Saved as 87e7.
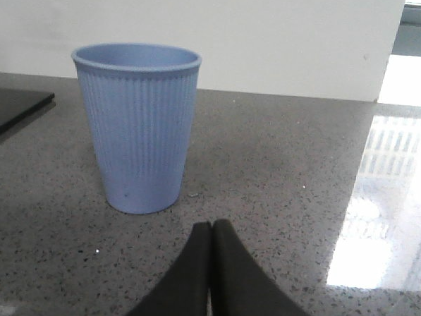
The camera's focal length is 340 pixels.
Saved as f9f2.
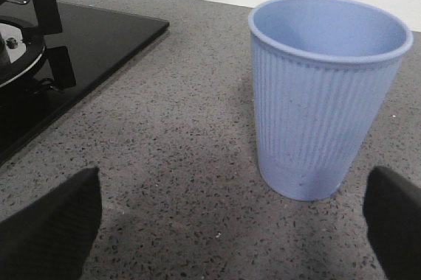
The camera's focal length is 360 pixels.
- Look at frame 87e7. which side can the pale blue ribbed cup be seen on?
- Left.
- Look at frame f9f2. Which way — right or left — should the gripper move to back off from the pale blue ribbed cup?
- Left.
